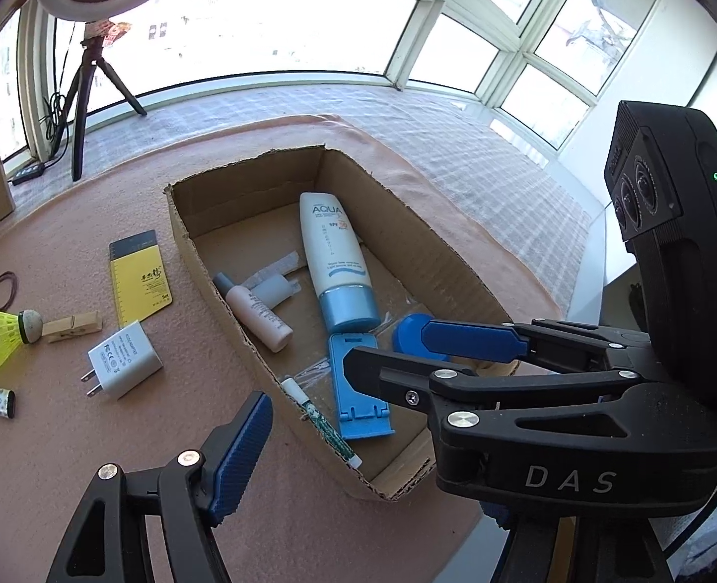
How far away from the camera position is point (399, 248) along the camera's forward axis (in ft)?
0.904

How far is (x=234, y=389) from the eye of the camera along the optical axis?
189 millimetres

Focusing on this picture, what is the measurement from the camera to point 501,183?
56.4 cm

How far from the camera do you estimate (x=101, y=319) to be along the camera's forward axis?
0.582ft

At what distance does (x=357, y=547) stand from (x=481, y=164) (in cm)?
68.1

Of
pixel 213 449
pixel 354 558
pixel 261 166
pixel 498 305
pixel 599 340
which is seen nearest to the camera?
pixel 213 449

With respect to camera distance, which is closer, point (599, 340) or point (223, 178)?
point (599, 340)

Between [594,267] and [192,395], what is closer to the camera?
[192,395]

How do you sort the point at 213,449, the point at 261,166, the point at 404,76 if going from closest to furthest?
the point at 213,449 → the point at 261,166 → the point at 404,76

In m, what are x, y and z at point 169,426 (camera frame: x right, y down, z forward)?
(-0.125, 0.086, 0.158)

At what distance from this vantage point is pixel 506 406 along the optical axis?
7.3 cm

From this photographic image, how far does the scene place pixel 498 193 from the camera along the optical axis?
52.3 centimetres

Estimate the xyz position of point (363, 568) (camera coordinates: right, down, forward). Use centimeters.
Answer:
(0.3, 18.0, 13.8)

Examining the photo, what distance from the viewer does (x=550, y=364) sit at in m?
0.124

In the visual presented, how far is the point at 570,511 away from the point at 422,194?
1.338 feet

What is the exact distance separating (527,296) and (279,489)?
1.168 ft

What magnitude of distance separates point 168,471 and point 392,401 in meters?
0.075

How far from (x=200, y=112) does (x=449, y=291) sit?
0.482 m

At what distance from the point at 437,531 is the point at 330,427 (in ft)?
0.383

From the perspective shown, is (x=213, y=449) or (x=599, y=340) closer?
(x=213, y=449)

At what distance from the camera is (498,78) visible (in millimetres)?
1085

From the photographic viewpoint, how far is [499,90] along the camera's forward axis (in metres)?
1.141

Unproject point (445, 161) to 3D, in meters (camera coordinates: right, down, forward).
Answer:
(0.161, -0.246, 0.522)
